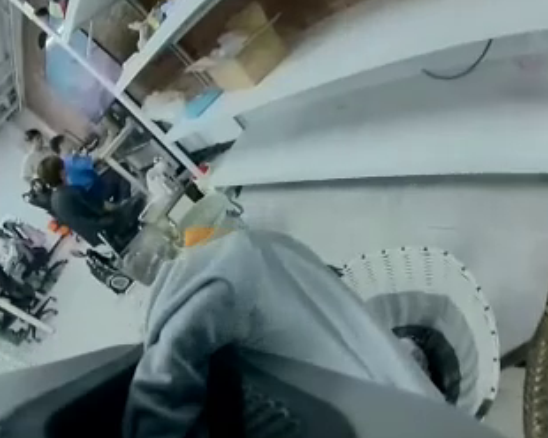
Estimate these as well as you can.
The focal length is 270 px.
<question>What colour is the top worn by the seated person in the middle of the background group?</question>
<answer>Blue</answer>
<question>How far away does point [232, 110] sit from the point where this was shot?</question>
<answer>3.6 feet</answer>
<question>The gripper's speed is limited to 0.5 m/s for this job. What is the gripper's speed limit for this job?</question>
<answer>0.5 m/s</answer>
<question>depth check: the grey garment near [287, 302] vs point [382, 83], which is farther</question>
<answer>Point [382, 83]</answer>
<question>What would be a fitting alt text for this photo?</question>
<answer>A tilted wrist-camera view of a workspace with a grey garment up close, a basket, shelves and people seated in the background.</answer>
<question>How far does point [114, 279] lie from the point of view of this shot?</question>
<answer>5.4 feet</answer>
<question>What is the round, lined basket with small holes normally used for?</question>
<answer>Holding laundry or other items</answer>
